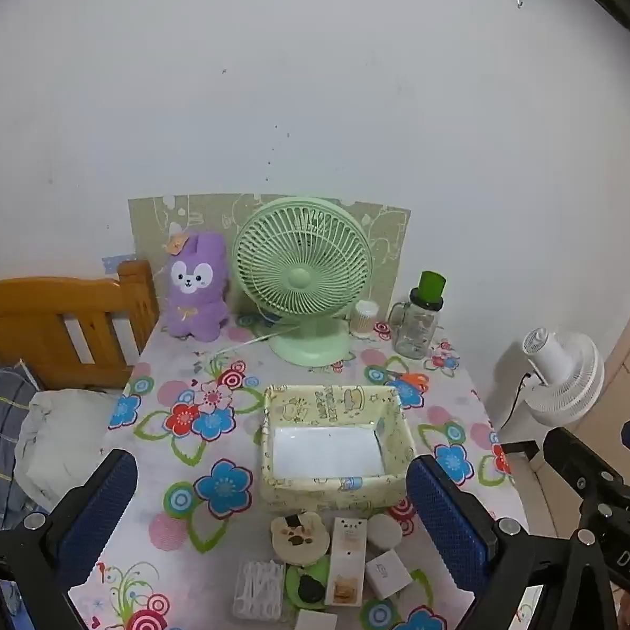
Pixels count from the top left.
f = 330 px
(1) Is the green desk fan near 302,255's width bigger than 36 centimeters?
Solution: no
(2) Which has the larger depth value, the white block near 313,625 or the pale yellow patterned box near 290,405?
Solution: the pale yellow patterned box
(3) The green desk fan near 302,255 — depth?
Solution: 17 inches
